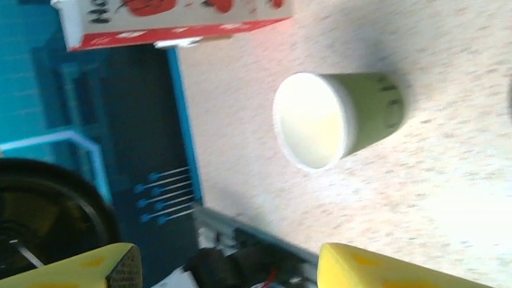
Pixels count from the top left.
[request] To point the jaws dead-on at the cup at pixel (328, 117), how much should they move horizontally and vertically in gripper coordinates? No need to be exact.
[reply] Move 10 centimetres to the right and 7 centimetres down.
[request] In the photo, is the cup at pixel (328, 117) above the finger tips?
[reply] Yes.
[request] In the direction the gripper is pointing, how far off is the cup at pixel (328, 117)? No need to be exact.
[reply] Around 25 centimetres forward.
